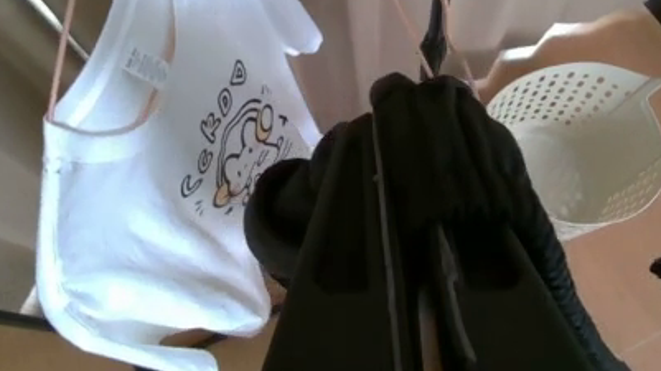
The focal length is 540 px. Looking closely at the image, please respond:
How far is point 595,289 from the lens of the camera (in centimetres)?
134.8

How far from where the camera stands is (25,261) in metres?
1.236

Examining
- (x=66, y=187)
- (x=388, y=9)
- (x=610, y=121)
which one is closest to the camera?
(x=66, y=187)

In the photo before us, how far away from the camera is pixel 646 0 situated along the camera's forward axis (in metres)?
1.620

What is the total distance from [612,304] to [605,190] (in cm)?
28.5

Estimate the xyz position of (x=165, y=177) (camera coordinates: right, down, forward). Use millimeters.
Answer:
(-166, -9, 555)

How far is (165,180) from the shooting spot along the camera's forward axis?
558 mm

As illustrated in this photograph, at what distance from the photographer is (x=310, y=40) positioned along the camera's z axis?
776 mm

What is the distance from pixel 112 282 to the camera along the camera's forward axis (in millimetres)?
458

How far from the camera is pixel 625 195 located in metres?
1.241

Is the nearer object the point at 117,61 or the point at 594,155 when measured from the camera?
the point at 117,61

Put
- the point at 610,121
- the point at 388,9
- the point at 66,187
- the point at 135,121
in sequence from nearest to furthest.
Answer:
the point at 66,187, the point at 135,121, the point at 388,9, the point at 610,121

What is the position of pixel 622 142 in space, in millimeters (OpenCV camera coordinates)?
(716, -105, 1276)

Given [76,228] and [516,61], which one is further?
[516,61]

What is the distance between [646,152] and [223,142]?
100.5cm

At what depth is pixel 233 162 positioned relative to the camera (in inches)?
27.80

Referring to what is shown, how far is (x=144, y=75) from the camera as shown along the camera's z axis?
459 millimetres

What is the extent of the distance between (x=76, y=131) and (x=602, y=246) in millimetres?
1358

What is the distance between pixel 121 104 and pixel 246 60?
0.236 m

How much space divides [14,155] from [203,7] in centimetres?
52.6

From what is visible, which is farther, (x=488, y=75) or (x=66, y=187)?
(x=488, y=75)

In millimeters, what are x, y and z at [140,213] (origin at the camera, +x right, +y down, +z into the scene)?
(-175, 25, 510)

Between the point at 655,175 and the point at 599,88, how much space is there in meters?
0.247
